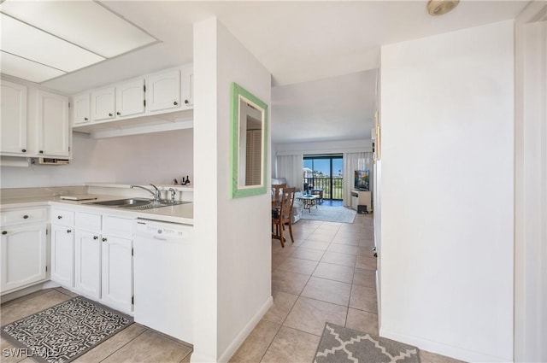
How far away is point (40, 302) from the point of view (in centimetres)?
209

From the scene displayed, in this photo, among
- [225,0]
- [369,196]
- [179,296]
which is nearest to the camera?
[225,0]

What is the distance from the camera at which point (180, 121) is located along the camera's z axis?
7.55ft

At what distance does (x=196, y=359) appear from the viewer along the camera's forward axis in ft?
4.57

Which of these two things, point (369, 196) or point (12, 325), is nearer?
point (12, 325)

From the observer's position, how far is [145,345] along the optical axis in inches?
61.6

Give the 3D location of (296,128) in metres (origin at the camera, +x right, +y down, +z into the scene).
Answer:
(0.60, -1.40, 5.71)

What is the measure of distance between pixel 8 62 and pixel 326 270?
12.9ft

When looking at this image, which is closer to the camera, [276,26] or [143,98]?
[276,26]

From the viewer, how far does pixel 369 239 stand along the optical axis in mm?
4199

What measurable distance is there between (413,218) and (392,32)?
50.8 inches

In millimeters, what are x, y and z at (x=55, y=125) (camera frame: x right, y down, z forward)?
(-2632, -672, 2621)

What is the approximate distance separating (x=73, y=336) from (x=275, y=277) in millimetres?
1850

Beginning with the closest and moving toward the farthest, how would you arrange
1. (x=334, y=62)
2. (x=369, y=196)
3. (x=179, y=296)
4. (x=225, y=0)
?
(x=225, y=0)
(x=179, y=296)
(x=334, y=62)
(x=369, y=196)

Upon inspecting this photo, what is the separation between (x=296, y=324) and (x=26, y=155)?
3.31 meters

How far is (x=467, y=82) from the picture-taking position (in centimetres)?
143

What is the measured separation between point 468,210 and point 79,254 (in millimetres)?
3265

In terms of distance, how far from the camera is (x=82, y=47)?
1.69 metres

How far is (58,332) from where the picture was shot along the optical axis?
1669 millimetres

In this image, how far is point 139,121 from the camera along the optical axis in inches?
95.5

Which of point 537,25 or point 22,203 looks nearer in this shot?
point 537,25

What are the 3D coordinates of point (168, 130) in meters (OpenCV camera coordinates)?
(-1.15, -0.57, 2.39)

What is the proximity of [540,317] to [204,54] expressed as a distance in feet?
8.34
